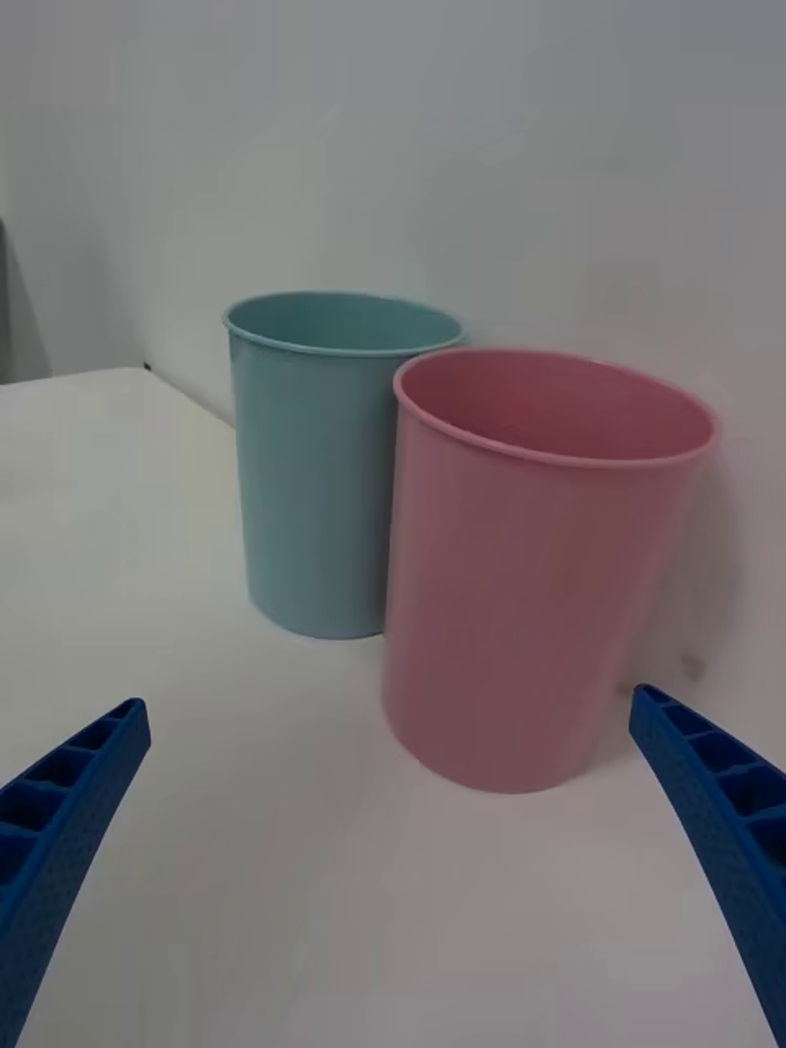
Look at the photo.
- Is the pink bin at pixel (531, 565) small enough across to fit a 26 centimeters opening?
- yes
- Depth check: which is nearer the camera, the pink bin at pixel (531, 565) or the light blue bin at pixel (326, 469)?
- the pink bin
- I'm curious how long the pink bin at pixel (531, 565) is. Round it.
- 26 centimeters
